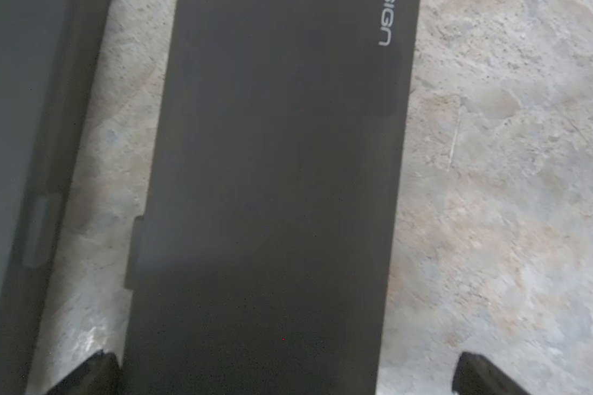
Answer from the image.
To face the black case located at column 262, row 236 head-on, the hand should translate 0.8 cm to the left and 2.8 cm up.
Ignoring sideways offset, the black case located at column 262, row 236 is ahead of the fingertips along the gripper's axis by 1.4 cm.
